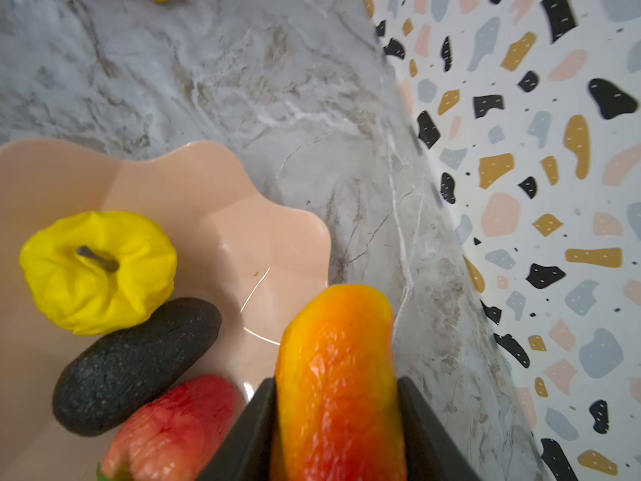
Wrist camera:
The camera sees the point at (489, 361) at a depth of 14.3 inches.
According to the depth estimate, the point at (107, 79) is 9.7 inches from the camera.
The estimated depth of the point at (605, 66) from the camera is 10.3 inches.
